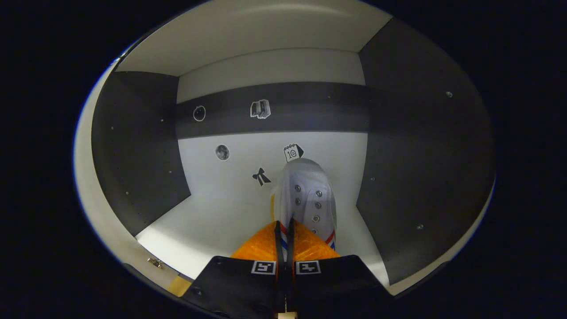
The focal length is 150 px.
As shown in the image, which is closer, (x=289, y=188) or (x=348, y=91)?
(x=289, y=188)

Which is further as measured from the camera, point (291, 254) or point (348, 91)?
point (348, 91)

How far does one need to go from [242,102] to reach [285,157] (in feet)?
0.557

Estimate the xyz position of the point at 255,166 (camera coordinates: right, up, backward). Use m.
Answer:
(-0.064, -0.009, -0.313)

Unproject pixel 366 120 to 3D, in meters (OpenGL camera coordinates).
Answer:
(0.175, 0.102, -0.250)

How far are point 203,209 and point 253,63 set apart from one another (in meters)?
0.429

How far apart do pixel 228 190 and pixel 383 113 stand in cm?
39.8

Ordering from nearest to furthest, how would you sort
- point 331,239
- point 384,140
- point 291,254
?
point 291,254, point 331,239, point 384,140

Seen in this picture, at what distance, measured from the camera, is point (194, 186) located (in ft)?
1.191

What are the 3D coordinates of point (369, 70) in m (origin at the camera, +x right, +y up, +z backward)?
(0.172, 0.212, -0.185)

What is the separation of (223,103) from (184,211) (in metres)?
0.328

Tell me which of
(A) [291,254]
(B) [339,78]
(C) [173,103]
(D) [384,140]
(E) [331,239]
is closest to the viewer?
(A) [291,254]

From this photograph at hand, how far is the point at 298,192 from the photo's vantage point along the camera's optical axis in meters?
0.157

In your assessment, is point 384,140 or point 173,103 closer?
point 384,140

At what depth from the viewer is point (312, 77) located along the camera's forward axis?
0.787ft

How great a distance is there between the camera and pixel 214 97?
0.903 feet

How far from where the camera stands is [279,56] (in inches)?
9.09

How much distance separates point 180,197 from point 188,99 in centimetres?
32.5

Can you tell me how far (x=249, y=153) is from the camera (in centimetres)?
30.6

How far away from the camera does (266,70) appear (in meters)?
0.246

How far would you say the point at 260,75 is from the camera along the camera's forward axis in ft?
0.820

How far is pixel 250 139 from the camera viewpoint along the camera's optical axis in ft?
0.973

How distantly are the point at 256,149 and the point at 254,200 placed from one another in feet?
0.496
